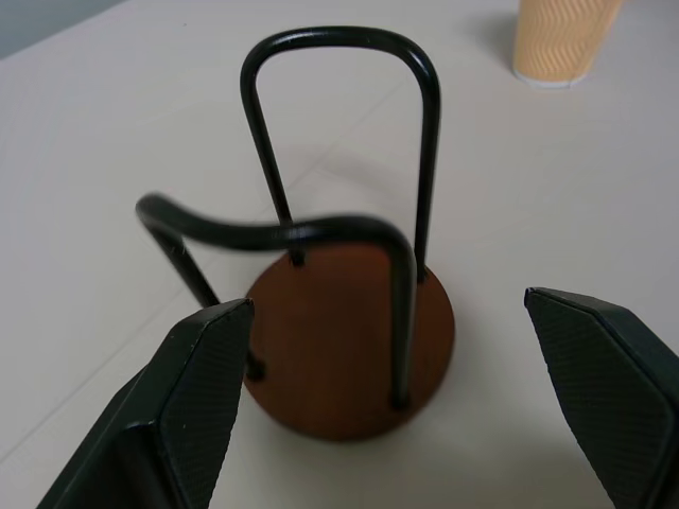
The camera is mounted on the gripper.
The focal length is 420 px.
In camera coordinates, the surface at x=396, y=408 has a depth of 16.5 centimetres.
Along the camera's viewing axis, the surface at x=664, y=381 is 6.1 centimetres out.
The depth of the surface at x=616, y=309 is 7.8 centimetres.
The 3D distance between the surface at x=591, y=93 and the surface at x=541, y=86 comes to 3.6 centimetres.
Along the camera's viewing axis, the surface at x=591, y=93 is 30.8 centimetres out.
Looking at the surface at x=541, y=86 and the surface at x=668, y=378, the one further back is the surface at x=541, y=86.
